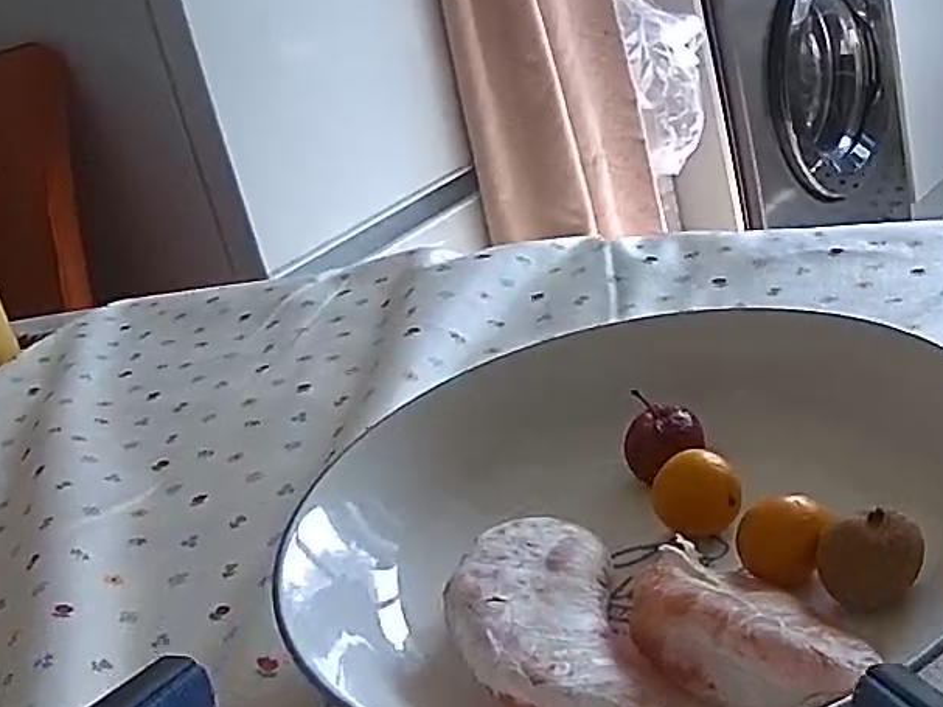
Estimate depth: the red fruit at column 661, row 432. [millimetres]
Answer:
349mm
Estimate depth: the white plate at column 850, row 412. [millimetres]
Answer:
339mm
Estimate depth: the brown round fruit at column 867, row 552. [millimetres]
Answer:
273mm
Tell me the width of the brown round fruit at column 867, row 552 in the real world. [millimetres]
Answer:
26mm
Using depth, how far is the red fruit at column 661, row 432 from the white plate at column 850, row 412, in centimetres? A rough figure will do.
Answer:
6cm
